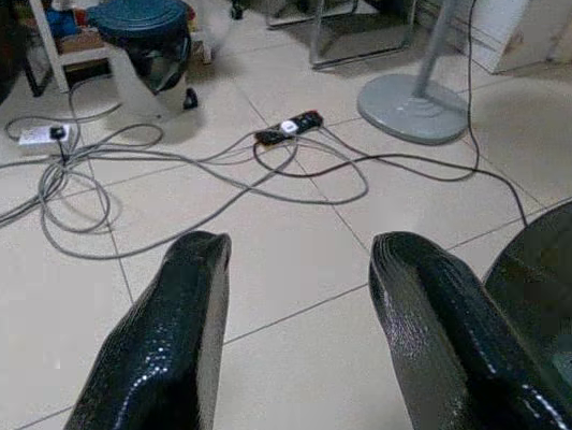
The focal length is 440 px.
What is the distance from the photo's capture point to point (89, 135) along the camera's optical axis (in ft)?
3.98

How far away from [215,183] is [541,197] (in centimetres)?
84.9

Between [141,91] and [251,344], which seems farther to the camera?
[141,91]

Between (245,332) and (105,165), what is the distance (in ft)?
1.99

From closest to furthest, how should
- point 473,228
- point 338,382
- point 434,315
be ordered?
point 434,315, point 338,382, point 473,228

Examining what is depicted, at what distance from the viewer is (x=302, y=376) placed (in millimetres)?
823

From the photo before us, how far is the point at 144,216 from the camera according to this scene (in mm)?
1035

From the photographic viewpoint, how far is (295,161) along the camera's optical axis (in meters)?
1.20

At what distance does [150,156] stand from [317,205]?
473 millimetres

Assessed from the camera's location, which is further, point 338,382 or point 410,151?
point 410,151

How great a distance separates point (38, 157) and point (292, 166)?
0.69 metres

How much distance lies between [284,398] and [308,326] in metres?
0.15

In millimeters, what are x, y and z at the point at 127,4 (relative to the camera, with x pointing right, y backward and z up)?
(-414, -1107, 546)

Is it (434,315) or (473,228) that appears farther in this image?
(473,228)

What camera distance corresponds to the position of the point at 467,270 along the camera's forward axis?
7.6 centimetres

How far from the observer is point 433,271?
0.246 feet

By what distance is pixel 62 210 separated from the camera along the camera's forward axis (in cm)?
103.3

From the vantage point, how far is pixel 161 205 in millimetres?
1061

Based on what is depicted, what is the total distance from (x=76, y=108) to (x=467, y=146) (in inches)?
45.84

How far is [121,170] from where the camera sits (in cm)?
113.2

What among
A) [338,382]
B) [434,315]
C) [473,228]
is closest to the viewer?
[434,315]

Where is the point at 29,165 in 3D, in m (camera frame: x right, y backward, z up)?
(-0.681, -1.122, 0.132)

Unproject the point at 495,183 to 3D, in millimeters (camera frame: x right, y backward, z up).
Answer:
(556, -1187, 85)
